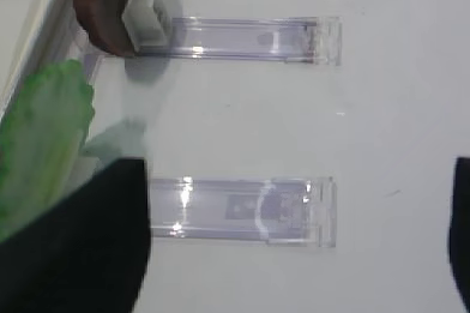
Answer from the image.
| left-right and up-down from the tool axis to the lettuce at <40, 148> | left 119 millimeters, down 63 millimeters |
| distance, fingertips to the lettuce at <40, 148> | 192 millimeters |
